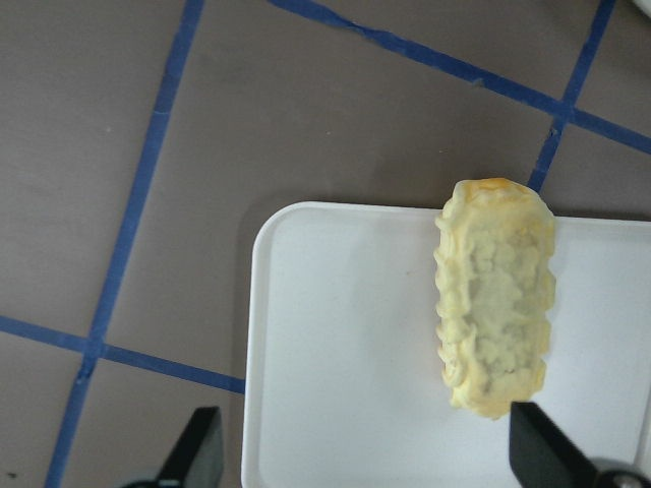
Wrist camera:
Query: Going by the picture from the wrist, should the gripper shift up or shift down to point at the bread?
Result: Up.
Query: In order to align with the bread, should the arm translate left or right?
Result: Right.
Query: How far is it, along the gripper's heading, from the fingertips to the bread?
Result: ~11.5cm.
